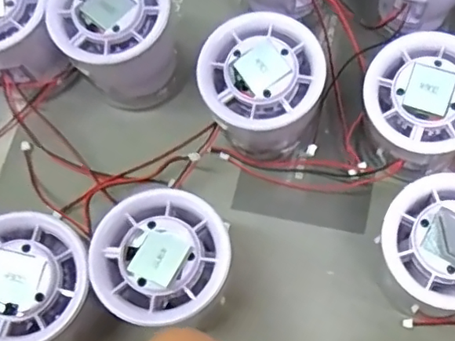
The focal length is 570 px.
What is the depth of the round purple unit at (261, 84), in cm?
28.4
